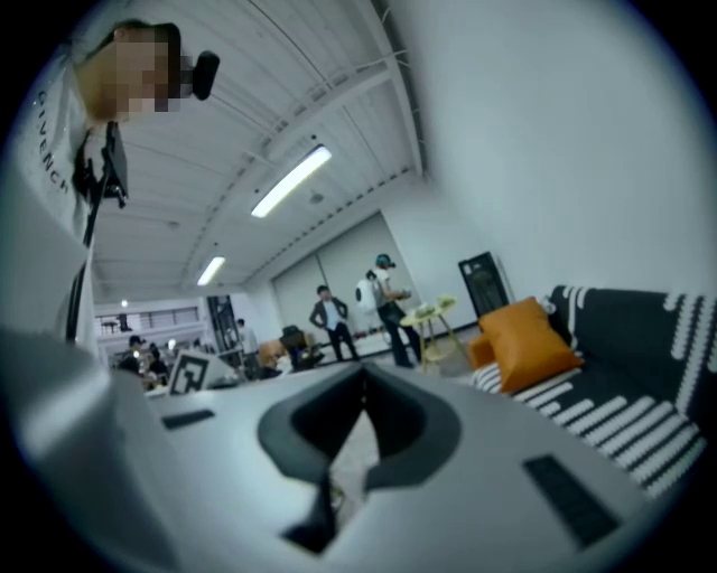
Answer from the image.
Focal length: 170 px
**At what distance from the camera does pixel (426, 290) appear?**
about 260.9 centimetres

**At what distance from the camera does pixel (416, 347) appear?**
about 193.1 centimetres

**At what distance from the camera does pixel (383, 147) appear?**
about 198.0 centimetres

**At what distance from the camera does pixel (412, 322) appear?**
about 141.5 centimetres

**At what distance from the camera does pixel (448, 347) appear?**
about 152.7 centimetres

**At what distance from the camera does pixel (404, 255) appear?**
about 275.7 centimetres

